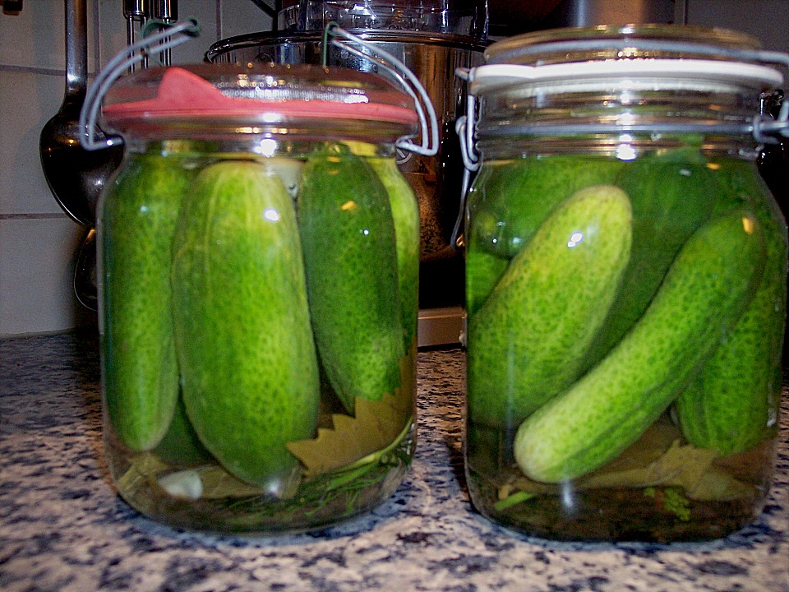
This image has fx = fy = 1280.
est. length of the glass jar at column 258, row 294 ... 16.0 cm
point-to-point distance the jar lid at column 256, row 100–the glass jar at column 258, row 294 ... 6.4 cm
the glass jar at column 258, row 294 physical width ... 10.9 cm
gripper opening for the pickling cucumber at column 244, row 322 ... 4.5 cm
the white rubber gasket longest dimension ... 10.4 cm
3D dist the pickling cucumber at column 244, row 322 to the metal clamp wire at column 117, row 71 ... 10.5 cm
